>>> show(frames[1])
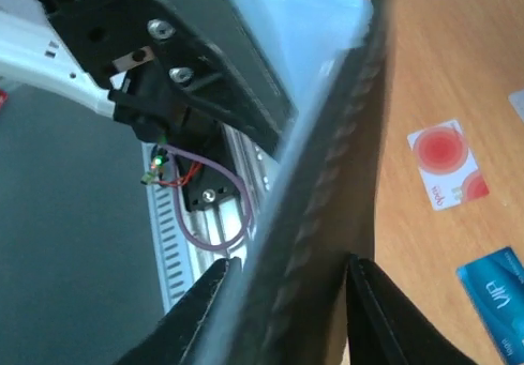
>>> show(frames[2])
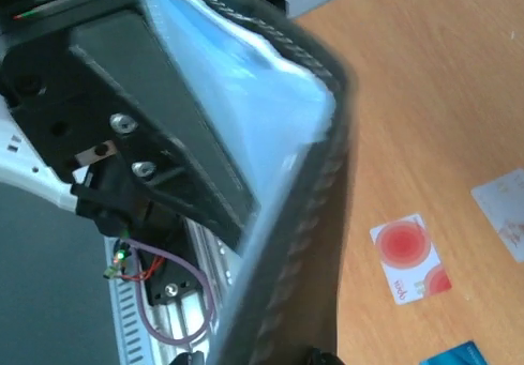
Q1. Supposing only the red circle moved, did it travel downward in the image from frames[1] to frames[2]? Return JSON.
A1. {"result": "yes"}

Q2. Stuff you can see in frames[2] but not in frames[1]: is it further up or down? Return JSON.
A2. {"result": "up"}

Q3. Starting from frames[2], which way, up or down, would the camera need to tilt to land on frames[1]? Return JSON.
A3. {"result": "down"}

